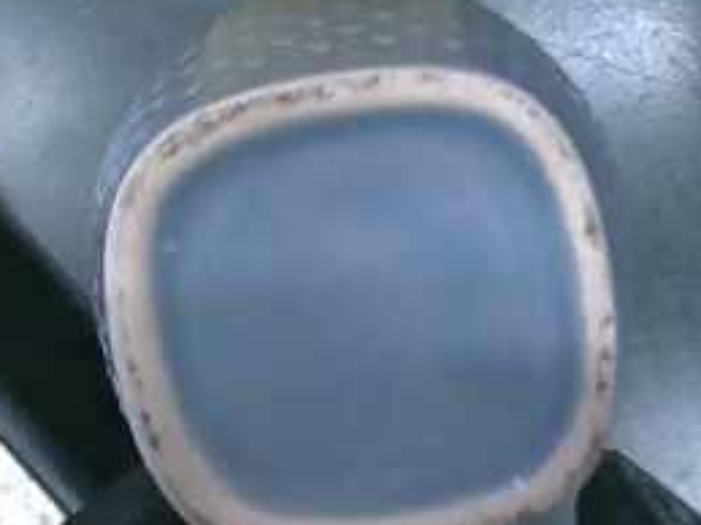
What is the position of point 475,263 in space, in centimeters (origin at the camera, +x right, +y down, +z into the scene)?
(1.0, 0.0, 9.6)

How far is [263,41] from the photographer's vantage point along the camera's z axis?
0.348 feet

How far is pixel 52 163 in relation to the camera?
7.27 inches

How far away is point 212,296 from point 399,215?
0.017 meters

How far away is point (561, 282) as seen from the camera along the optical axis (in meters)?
0.097

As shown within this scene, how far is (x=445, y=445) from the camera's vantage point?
0.099 meters

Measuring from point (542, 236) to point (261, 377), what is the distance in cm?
2.6

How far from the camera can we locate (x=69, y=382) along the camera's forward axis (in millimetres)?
177

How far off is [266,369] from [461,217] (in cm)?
2.0

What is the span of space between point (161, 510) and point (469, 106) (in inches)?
1.96

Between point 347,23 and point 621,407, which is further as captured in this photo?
point 621,407

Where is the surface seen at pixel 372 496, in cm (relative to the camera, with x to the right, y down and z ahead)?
(0.2, 2.0, 10.0)

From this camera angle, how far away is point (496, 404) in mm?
98

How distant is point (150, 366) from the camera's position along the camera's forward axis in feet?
0.325

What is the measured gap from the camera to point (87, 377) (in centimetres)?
18.0

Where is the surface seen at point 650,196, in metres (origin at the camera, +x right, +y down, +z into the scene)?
(0.048, -0.010, 0.185)

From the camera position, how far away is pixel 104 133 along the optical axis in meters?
0.184
